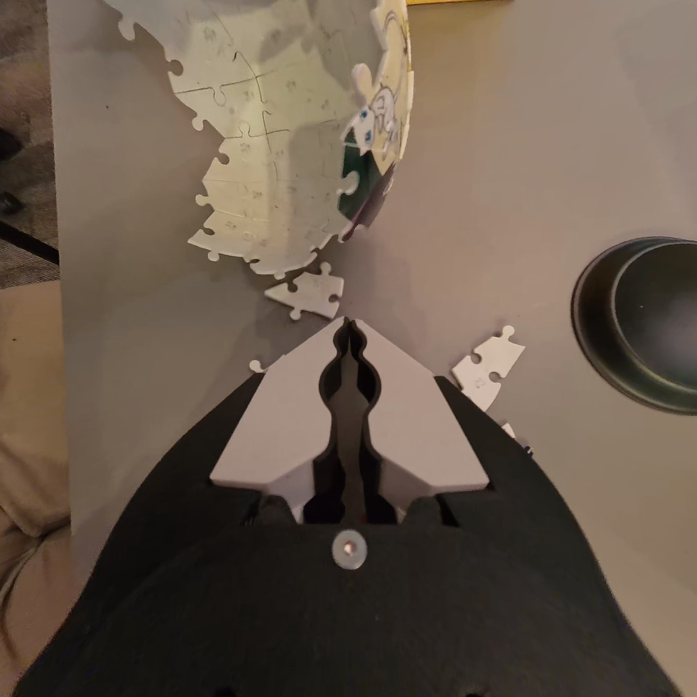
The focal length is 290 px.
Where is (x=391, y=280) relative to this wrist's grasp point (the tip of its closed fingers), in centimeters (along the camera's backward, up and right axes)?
(-1.1, 2.3, 2.4)

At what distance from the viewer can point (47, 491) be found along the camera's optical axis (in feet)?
0.58

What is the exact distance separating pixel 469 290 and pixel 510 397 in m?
0.06

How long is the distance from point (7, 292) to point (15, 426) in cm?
15.1

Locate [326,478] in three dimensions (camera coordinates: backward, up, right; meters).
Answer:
(-0.077, -0.034, -0.006)

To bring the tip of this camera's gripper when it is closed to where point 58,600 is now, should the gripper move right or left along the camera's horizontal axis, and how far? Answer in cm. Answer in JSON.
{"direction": "left", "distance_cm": 16.1}

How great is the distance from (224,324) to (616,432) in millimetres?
206

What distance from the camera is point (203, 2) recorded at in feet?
0.40

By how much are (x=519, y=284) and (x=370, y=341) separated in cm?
9.7

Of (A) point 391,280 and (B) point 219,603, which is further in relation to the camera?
(A) point 391,280

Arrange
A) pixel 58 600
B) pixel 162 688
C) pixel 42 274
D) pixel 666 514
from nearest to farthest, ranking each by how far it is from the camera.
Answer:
pixel 162 688 < pixel 666 514 < pixel 58 600 < pixel 42 274

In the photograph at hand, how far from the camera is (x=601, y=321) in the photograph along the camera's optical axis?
0.14 metres

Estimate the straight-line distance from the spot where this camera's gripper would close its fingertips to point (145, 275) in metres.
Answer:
0.13

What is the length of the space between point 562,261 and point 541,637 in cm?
17.1

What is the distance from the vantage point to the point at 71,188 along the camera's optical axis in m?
0.19

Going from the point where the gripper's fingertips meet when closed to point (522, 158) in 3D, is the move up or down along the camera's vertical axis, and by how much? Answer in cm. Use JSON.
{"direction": "up", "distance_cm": 9.8}

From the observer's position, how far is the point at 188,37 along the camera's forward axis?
13.1 cm

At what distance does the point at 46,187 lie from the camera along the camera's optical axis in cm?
107.8

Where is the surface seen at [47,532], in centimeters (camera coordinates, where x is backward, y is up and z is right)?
(-19.3, -12.2, -19.9)

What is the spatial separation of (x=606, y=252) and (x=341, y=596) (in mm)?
198

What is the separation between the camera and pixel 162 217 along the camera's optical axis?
18.4 cm

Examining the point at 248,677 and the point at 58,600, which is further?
the point at 58,600

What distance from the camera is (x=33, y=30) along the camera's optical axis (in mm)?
1259

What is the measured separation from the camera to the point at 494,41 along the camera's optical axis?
7.54 inches

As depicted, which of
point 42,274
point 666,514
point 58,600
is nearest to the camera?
point 666,514

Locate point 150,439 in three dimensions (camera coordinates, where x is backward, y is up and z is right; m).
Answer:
(-0.155, -0.048, -0.105)

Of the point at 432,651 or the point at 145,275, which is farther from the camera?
the point at 145,275
